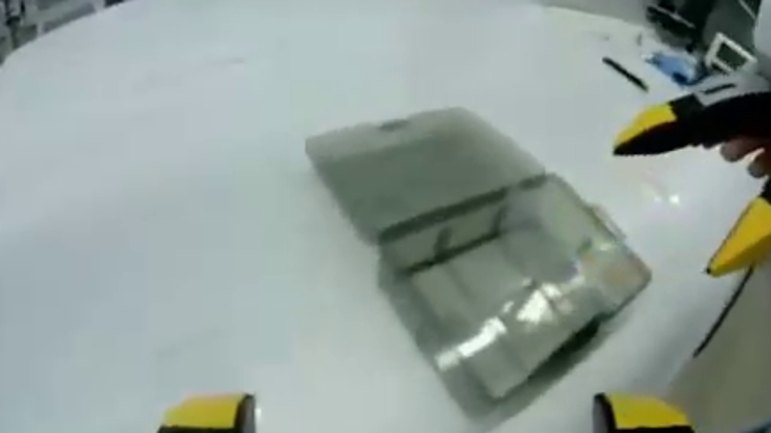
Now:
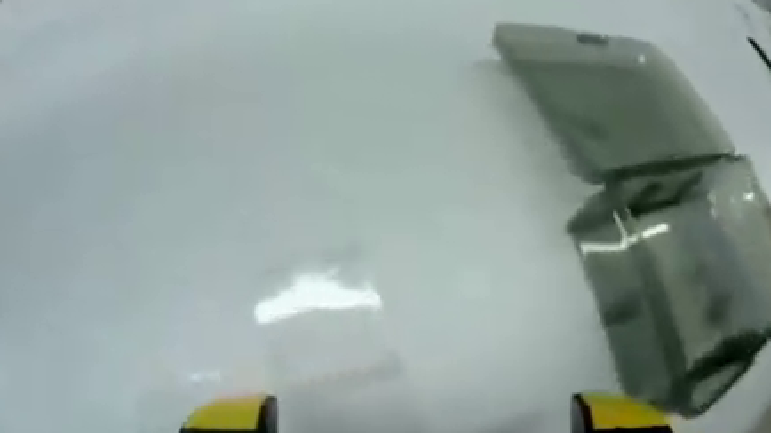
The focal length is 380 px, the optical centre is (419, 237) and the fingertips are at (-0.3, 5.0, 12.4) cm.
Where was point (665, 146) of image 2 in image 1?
[457, 193]
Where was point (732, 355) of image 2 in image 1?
[573, 344]
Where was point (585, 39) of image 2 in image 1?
[387, 127]
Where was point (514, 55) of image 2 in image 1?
[314, 161]
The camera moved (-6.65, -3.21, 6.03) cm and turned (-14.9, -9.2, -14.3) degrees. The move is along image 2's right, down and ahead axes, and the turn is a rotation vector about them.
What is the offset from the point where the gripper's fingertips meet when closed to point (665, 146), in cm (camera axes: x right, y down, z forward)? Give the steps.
Same point in image 1: (457, 193)
Lens distortion: too large to triangulate
Depth ≈ 21.0 cm
Right of the camera ≈ 16.5 cm
Down from the camera ≈ -6.1 cm
From the fingertips = (right, down, depth) - fingertips = (16.5, -6.1, 21.0) - (-0.3, 5.0, 12.4) = (16.8, -11.1, 8.6) cm
If I closed now, would that point be between the fingertips? no
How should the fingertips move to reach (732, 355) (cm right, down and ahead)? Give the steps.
Same point in image 1: (573, 344)
Lens distortion: too large to triangulate
Depth ≈ 16.1 cm
Right of the camera ≈ 18.9 cm
Down from the camera ≈ 7.2 cm
From the fingertips = (right, down, depth) - fingertips = (18.9, 7.2, 16.1) - (-0.3, 5.0, 12.4) = (19.2, 2.2, 3.7) cm
If I closed now, would that point be between the fingertips? no
